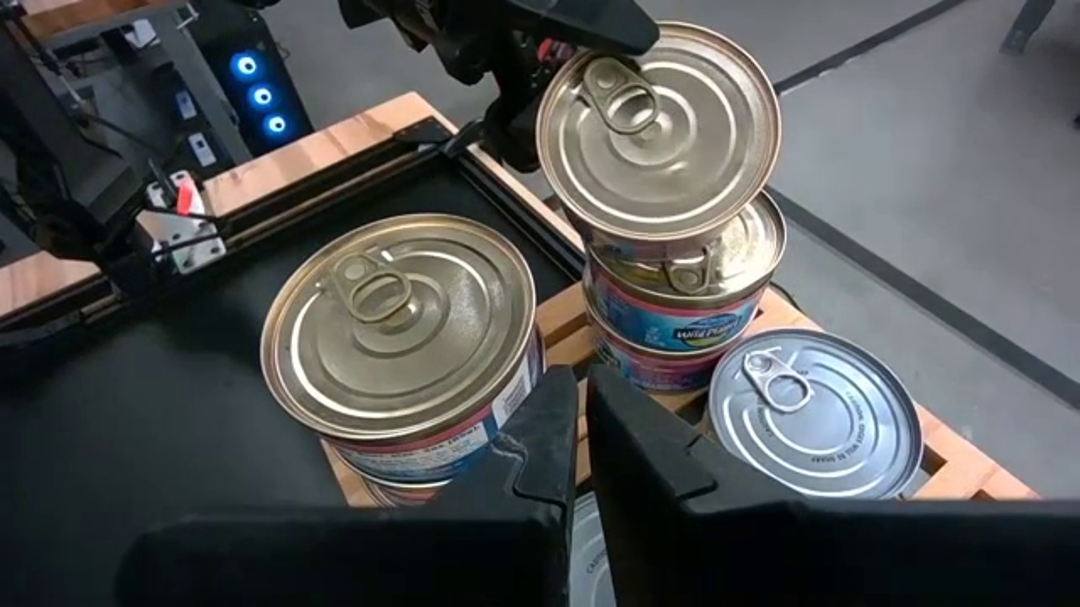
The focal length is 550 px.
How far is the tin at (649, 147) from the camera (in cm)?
19.3
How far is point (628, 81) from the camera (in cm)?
19.7
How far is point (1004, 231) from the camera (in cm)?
175.8
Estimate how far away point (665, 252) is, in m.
0.21
